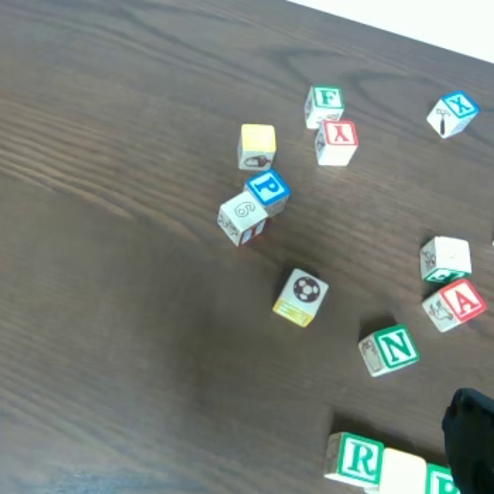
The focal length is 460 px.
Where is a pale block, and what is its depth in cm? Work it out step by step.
Location: (456, 110)
Opposite edges: (439, 100), (465, 126)
Size in pixels = √((465 - 439)² + (126 - 100)²) = 37 px
Actual size ≈ 3.7 cm
Depth = focal length × actual size / size in pixels = 460 × 3.7 / 37 = 46.0 cm
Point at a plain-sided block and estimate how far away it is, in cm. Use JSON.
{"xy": [443, 253], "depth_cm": 38.2}
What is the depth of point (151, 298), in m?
0.375
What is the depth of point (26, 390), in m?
0.335
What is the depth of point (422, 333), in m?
0.382
